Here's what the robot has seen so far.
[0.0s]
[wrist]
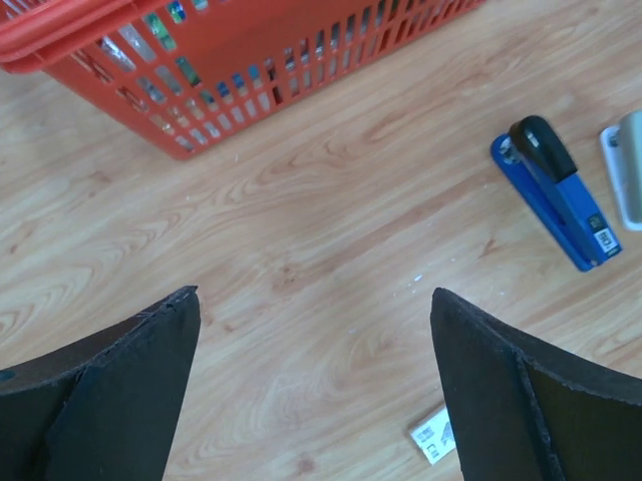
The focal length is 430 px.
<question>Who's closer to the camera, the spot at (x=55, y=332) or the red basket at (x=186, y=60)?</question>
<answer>red basket at (x=186, y=60)</answer>
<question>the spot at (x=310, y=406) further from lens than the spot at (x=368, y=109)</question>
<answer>no</answer>
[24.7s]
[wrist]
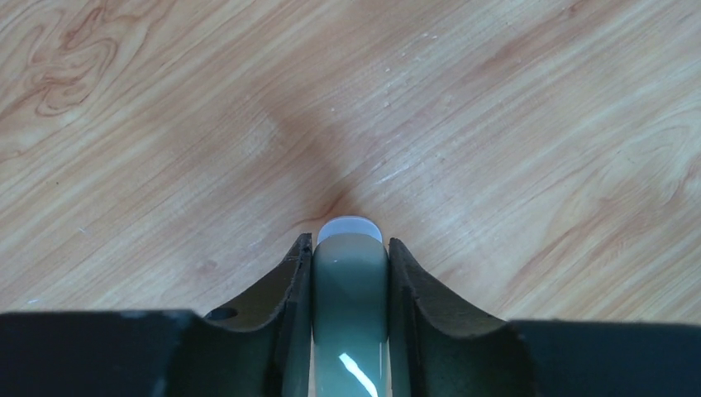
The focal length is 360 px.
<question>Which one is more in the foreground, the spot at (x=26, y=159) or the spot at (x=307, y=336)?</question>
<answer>spot at (x=307, y=336)</answer>
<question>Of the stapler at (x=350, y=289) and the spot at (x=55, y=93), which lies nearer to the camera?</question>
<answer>stapler at (x=350, y=289)</answer>
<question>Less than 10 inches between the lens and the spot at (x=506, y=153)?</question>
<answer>yes</answer>
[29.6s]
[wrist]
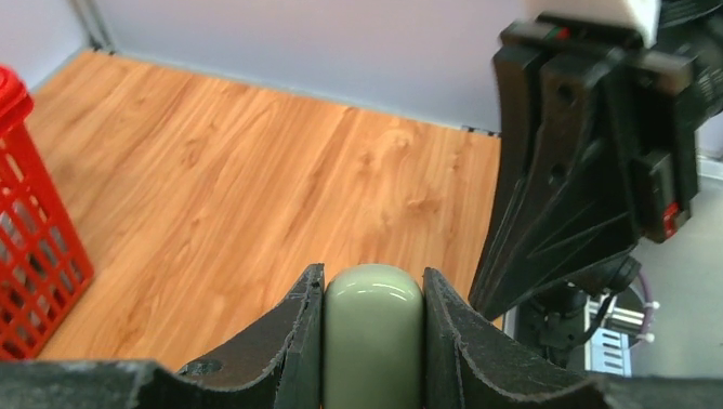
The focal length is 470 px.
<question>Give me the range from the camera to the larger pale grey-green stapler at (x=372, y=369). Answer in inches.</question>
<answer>4.5</answer>
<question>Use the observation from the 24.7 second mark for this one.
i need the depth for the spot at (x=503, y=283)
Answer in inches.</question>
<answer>7.0</answer>
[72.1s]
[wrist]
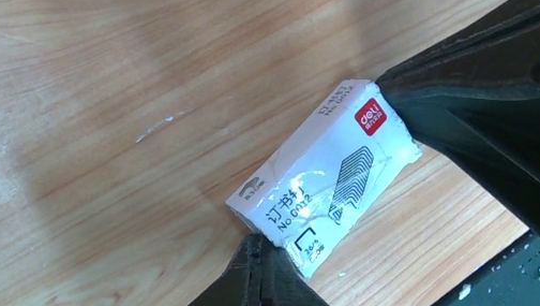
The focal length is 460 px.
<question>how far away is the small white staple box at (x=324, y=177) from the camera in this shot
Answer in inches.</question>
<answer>5.3</answer>
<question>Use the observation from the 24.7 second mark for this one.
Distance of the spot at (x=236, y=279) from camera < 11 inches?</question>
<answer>yes</answer>
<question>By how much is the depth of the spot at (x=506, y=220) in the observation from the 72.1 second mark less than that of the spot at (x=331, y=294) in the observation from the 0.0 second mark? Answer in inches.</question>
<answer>8.7</answer>
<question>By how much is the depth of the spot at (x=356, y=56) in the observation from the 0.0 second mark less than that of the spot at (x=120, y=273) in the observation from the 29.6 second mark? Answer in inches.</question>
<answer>3.4</answer>
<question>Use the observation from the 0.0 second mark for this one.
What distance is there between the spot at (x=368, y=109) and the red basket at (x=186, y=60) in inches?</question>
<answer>8.2</answer>
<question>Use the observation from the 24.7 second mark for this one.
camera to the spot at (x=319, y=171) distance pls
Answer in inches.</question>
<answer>6.5</answer>
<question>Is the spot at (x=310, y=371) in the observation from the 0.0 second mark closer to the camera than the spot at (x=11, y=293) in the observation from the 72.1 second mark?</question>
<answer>no</answer>
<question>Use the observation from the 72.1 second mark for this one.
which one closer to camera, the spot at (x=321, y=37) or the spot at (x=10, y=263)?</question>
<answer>spot at (x=10, y=263)</answer>
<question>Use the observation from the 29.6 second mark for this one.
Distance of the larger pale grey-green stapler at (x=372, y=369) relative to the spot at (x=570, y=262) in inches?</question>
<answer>5.3</answer>
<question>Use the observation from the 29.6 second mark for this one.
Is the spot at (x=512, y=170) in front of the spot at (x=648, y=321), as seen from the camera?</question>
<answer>yes</answer>
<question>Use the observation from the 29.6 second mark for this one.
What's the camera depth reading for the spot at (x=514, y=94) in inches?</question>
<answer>7.3</answer>
